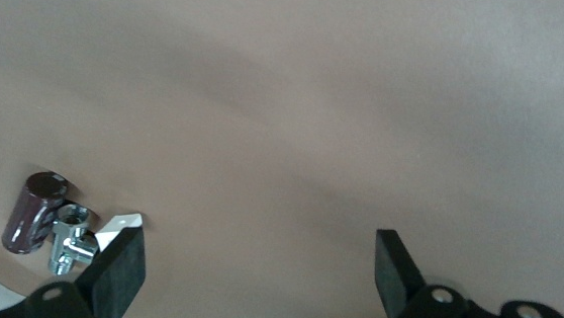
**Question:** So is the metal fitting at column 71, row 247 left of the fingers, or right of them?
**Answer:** Left

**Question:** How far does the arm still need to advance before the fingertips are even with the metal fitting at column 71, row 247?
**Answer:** Approximately 5 inches

